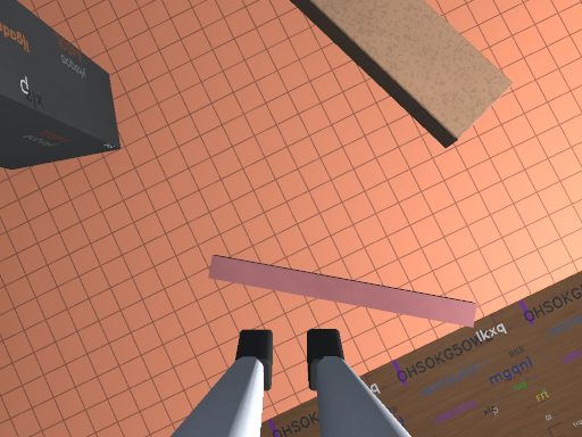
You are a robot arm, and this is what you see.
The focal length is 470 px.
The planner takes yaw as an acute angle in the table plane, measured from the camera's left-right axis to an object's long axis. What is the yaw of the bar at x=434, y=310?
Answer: 10 deg.
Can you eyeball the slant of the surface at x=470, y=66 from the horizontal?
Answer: 0 deg.
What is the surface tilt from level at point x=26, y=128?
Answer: 90 deg.
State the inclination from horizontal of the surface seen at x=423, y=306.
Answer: 0 deg.
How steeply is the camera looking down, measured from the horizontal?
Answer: 86 deg.
